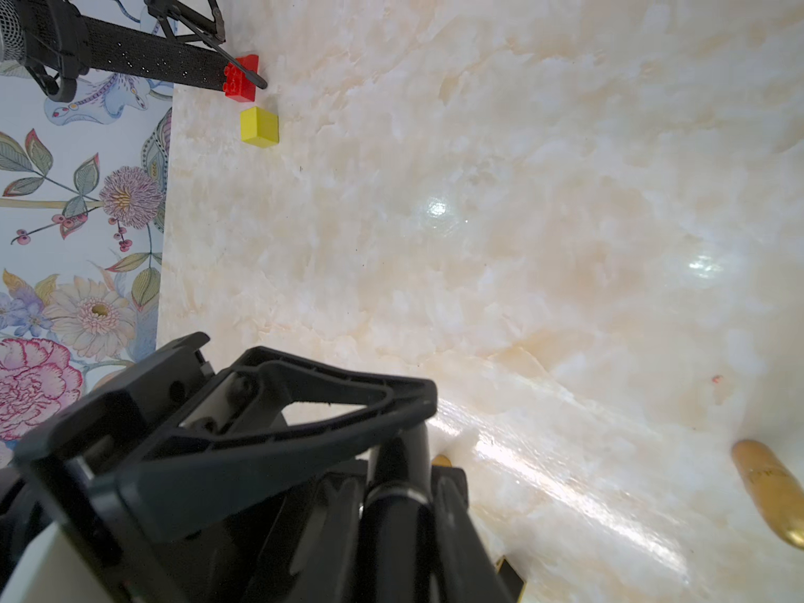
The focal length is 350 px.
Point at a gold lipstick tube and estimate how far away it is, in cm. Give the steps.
Location: (777, 496)
Edges: (758, 510), (797, 481)
Size in the image = √((797 − 758)² + (510 − 481)²) = 49 px
Physical size ≈ 2.2 cm
Distance from the camera = focal length × physical size ÷ size in the image = 350 × 2.2 ÷ 49 = 15.7 cm
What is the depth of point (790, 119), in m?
0.180
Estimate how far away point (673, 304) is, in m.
0.211
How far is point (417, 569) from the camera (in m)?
0.067
